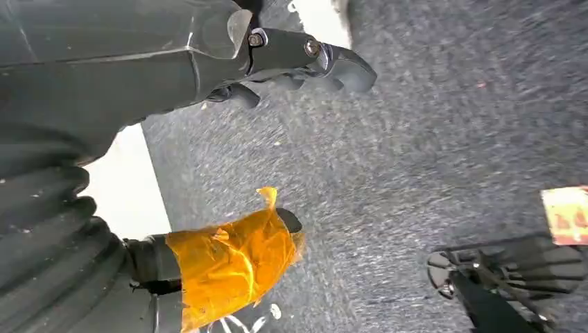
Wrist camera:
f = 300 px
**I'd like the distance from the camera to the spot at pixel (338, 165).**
72.9 centimeters

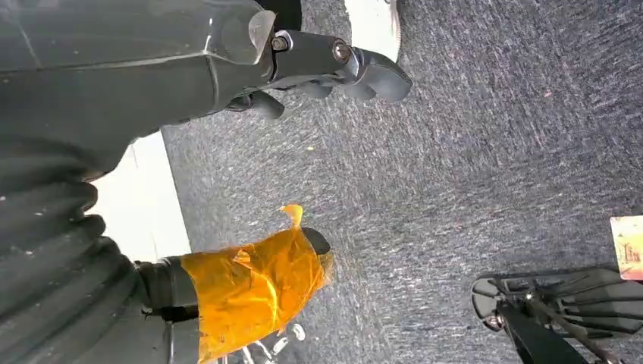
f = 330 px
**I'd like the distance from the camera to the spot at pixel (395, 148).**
67.9 centimeters

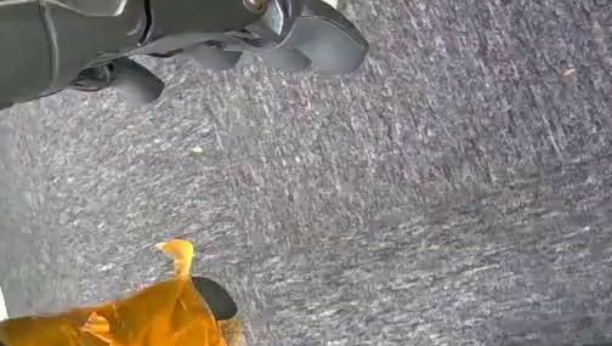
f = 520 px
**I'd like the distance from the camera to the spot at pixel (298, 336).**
74.9 centimeters

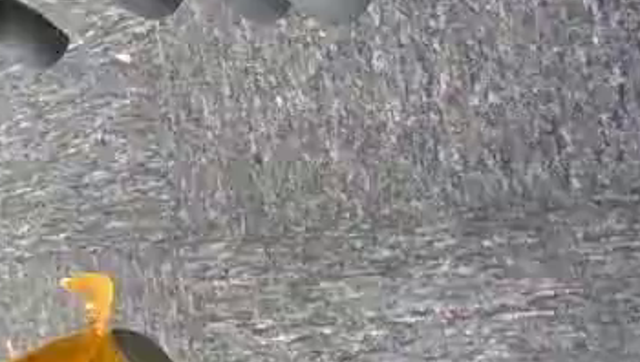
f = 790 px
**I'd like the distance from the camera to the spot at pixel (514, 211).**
62.2 centimeters

